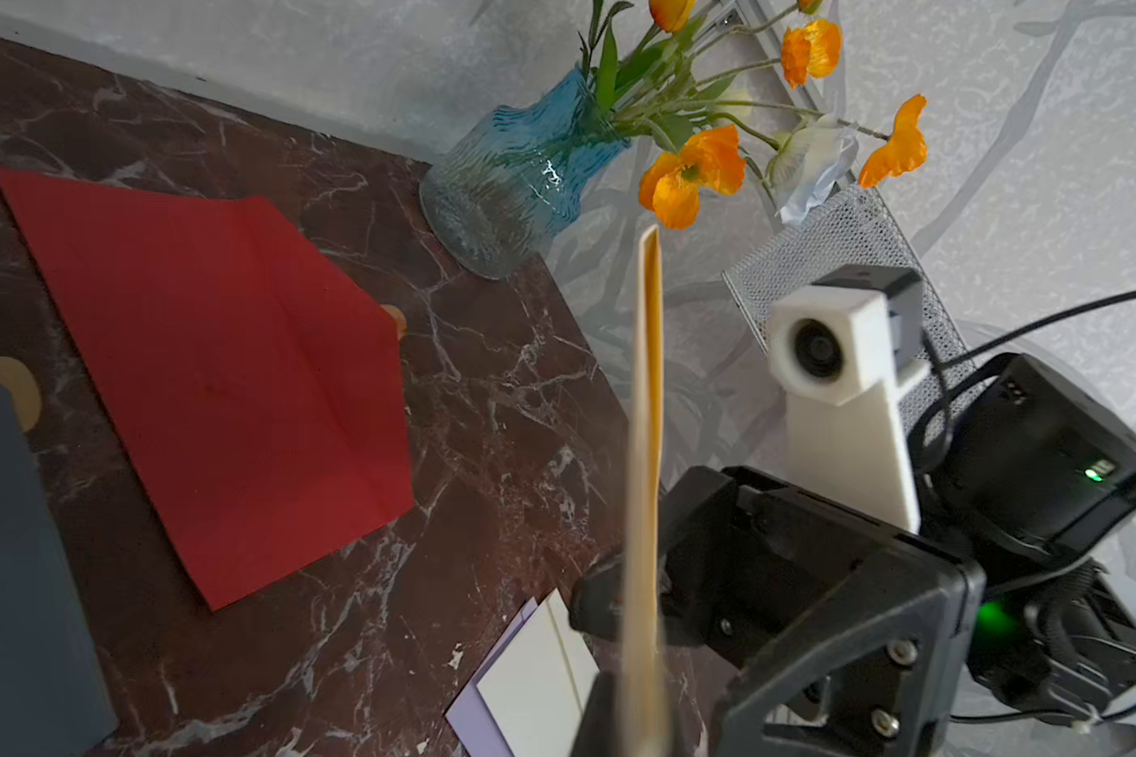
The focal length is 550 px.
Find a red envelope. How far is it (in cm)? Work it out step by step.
Position in the image: (235, 377)
Opposite edges: (98, 394), (342, 272)
Apparent span = √((342 − 98)² + (394 − 272)²) = 273 px
Real span ≈ 14.5 cm
Depth = focal length × real span / apparent span = 550 × 14.5 / 273 = 29.2 cm
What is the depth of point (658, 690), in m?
0.085
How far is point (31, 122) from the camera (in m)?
0.280
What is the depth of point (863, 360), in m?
0.168
